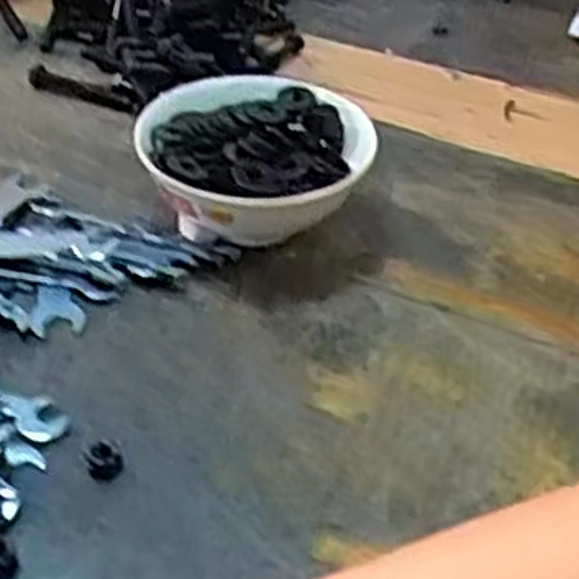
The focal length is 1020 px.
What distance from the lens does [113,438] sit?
49.1 centimetres

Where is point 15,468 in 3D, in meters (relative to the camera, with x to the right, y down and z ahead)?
(-0.128, 0.084, 0.477)

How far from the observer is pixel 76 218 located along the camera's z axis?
61.3cm

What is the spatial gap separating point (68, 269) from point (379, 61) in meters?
0.372

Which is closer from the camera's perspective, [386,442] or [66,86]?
[386,442]

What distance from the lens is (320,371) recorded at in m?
0.538

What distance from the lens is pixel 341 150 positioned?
61.6 centimetres

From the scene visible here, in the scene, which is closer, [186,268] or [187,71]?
[186,268]

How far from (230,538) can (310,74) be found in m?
0.444

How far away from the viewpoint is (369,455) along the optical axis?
0.498m

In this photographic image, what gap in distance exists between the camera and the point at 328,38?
2.797 ft

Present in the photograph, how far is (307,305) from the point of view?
576mm

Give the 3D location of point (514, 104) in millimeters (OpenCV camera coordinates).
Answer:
(171, -141, 772)

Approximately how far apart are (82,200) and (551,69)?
16.54 inches

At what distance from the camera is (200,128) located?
61.0cm

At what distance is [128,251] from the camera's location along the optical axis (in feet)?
1.925

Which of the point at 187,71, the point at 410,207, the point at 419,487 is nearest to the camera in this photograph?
the point at 419,487

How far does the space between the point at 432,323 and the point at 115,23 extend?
38.1cm

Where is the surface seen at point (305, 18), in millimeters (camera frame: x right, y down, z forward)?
(14, -233, 867)

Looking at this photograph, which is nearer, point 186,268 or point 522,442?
point 522,442

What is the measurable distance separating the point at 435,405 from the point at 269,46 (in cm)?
39.3

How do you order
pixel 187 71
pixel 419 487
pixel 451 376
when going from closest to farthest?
pixel 419 487 → pixel 451 376 → pixel 187 71

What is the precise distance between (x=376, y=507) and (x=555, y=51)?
0.519 meters
